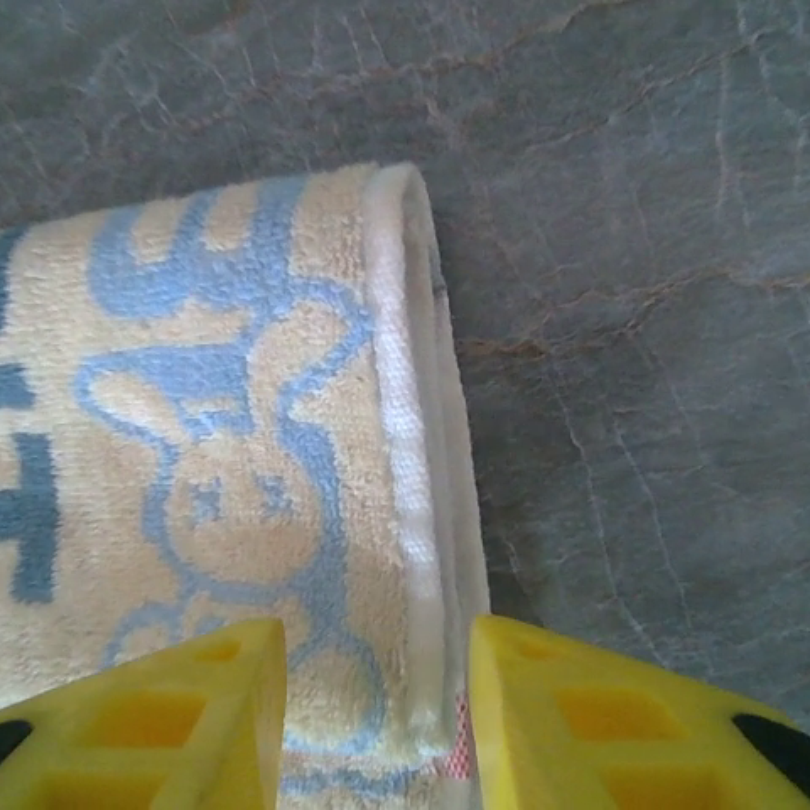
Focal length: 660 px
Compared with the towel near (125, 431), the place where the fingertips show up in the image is lower.
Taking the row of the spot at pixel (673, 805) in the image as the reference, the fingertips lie above it.
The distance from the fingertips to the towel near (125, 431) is 6.4cm.
